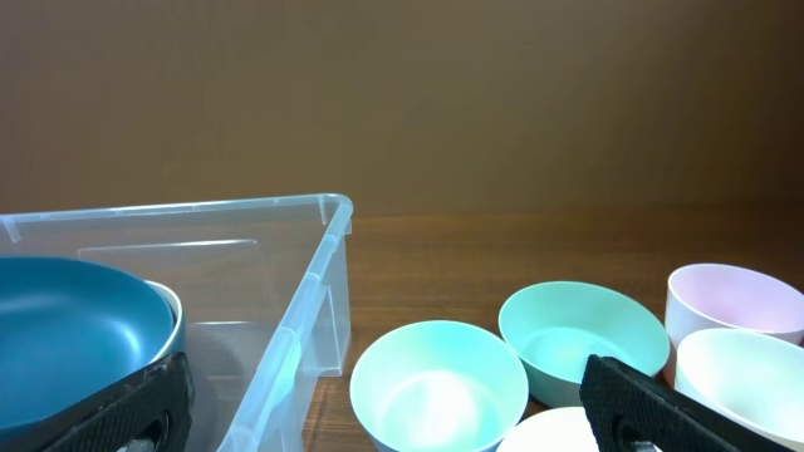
Which vertical direction in the frame gets the light blue bowl @ column 440, row 381 over to the pink cup?
Up.
Measured against the pink cup, does the pale cyan bowl @ column 570, row 320 sit left or right in the frame?
Left.
To move the light blue bowl @ column 440, row 381 onto the spot where the pale cyan bowl @ column 570, row 320 is, which way and how far in camera left/right, up/down and forward/back?
Right: 4.8 inches, up: 1.6 inches and forward: 1.5 inches.
